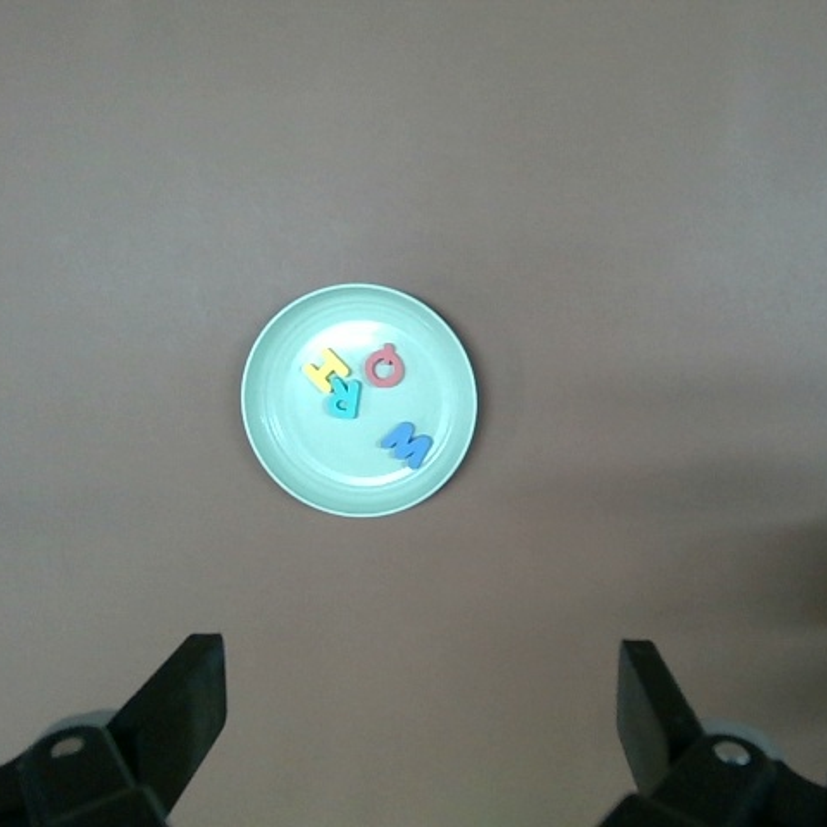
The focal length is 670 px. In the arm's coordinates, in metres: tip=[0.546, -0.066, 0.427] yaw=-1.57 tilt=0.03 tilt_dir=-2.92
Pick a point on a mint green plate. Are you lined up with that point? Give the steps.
Mint green plate: at (331, 460)
Spot straight below the gripper: (450, 433)
Gap right in the image ≈ -0.106 m
Gap up in the image ≈ -0.023 m
Image right, in the arm's axes = (cos(yaw), sin(yaw)) = (cos(-1.57), sin(-1.57)) = (0.001, -1.000)
Image up, in the arm's axes = (-sin(yaw), cos(yaw)) = (1.000, 0.001)
Move = gap right × image right + gap up × image up = -0.106 × (0.001, -1.000) + (-0.023) × (1.000, 0.001) = (-0.023, 0.106) m
Goal = tip + move = (0.546, -0.066) + (-0.023, 0.106) = (0.523, 0.040) m
Distance to move = √((-0.023)² + 0.106²) = 0.108 m
Lined up (within 0.02 m)? 0.108 ≥ 0.02, so no
